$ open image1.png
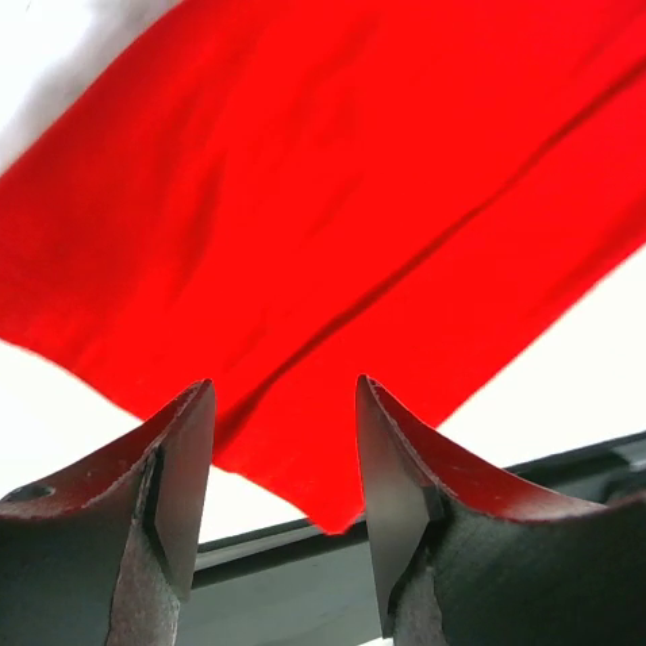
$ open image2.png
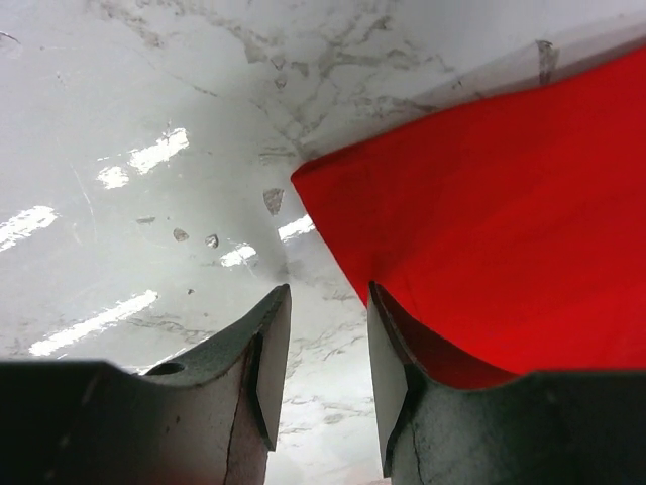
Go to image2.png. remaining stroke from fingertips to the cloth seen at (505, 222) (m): 0.023
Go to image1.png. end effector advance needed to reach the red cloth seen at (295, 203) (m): 0.078
